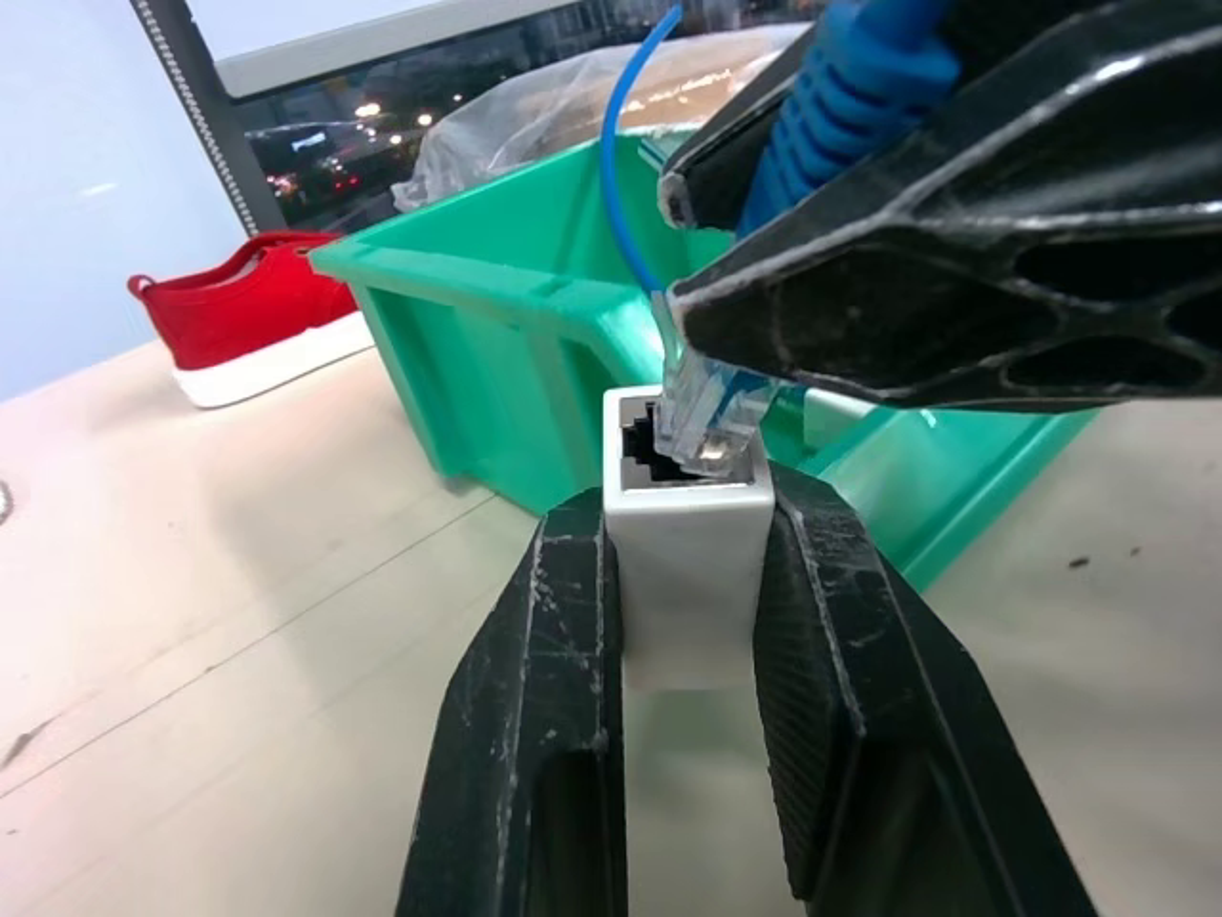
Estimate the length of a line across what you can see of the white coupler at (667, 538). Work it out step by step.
Physical size ≈ 1.6 cm
Edge pixels: (611, 538), (766, 538)
Size in the image = 766 - 611 = 155 px
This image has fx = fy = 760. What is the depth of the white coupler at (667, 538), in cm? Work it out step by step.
Distance = focal length × physical size / size in the image = 760 × 1.6 / 155 = 7.8 cm
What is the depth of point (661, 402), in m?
0.08
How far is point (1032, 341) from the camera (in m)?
0.06
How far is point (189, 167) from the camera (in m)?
0.62
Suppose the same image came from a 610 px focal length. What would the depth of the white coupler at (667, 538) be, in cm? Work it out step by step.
Distance = focal length × physical size / size in the image = 610 × 1.6 / 155 = 6.3 cm
